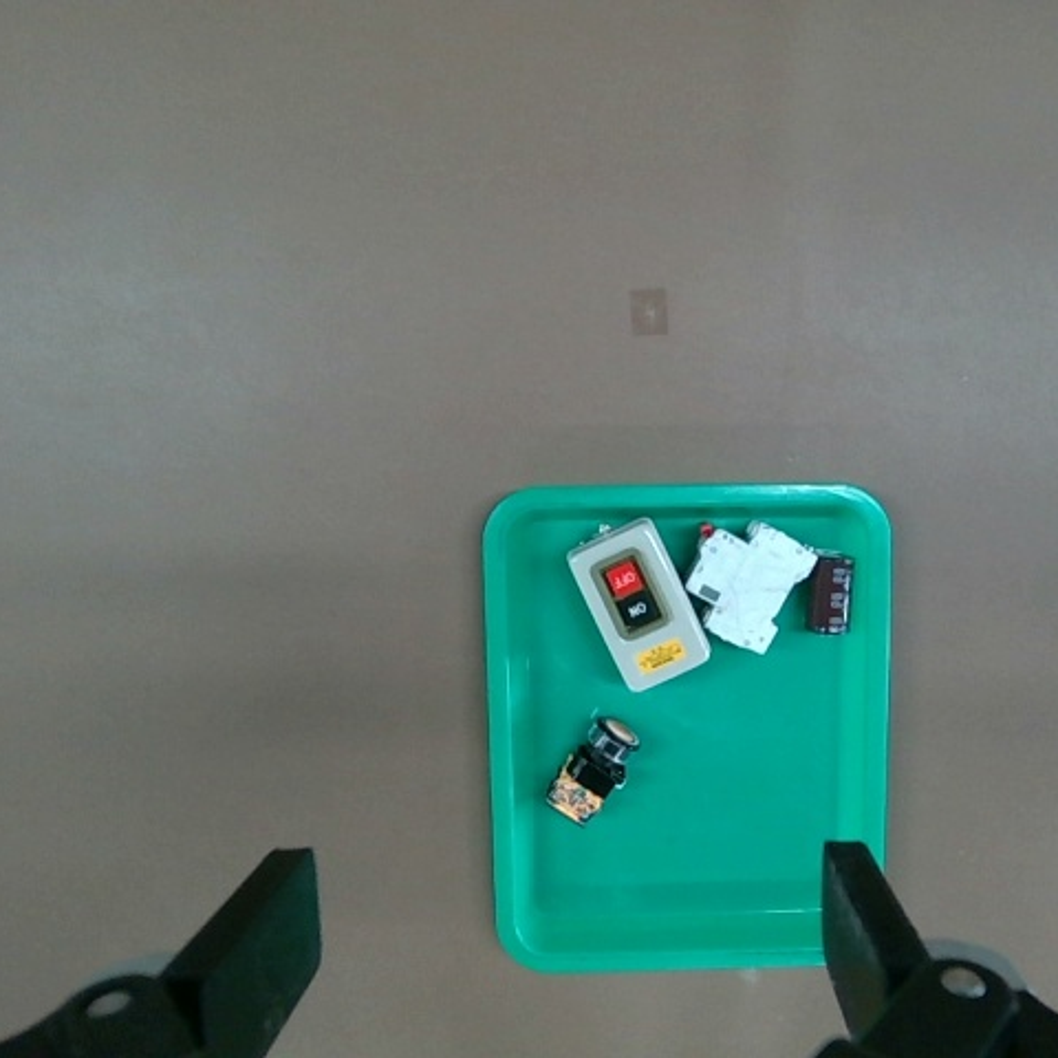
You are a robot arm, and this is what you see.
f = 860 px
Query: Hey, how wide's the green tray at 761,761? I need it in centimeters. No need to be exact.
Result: About 26 cm.
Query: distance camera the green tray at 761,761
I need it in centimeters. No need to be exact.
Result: Maybe 59 cm.
